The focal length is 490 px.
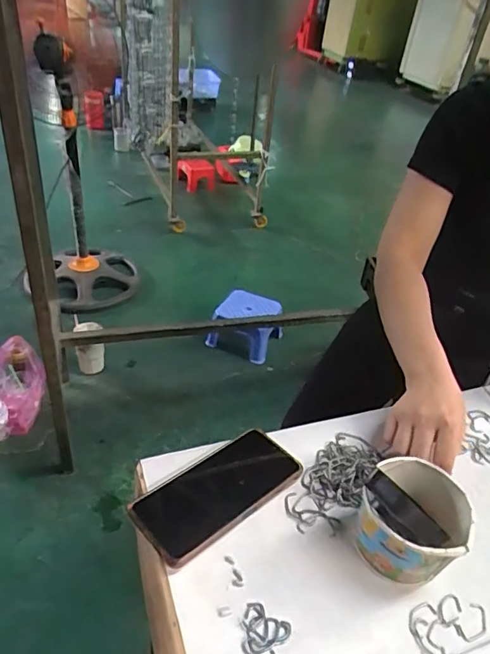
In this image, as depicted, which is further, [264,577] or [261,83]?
[261,83]

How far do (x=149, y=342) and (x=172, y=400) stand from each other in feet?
0.790

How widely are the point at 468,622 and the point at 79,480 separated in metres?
1.213

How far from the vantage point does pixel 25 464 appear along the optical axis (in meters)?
1.445

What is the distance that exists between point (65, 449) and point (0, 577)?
0.350 meters

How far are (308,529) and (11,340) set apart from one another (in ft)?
4.245

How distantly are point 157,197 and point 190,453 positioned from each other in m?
2.398

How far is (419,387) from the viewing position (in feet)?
1.808

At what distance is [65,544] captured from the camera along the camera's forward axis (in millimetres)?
1269

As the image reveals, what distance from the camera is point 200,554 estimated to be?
43.8cm

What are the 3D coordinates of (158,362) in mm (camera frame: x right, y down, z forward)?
(-324, 132, 1835)

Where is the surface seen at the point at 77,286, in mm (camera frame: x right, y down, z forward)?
(-703, -171, 2058)

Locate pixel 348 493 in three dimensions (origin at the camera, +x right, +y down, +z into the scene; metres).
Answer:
(0.106, 0.171, 0.504)

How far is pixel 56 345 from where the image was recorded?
1329 millimetres

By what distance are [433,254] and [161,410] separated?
4.029ft

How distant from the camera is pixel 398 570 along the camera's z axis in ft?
1.404

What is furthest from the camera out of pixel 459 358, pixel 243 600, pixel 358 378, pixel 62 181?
pixel 62 181

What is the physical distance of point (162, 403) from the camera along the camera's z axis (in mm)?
1744

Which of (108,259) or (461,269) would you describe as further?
(108,259)

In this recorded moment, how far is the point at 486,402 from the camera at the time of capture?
0.641m

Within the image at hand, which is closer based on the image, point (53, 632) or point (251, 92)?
point (53, 632)

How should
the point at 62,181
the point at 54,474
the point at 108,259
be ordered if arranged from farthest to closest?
the point at 108,259 → the point at 62,181 → the point at 54,474

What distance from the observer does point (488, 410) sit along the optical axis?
2.049 feet
